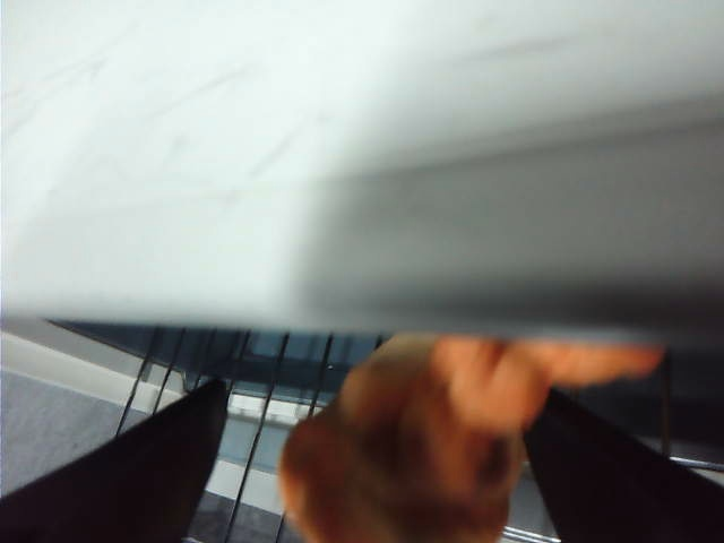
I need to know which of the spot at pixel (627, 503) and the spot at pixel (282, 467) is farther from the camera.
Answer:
The spot at pixel (282, 467).
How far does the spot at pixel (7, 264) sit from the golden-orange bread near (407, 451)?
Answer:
7.6 centimetres.
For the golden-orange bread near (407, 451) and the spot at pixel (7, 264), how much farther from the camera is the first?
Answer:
2.2 centimetres.
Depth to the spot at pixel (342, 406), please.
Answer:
11.0 centimetres.
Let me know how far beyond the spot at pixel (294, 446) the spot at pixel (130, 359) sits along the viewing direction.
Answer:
15.5 centimetres.
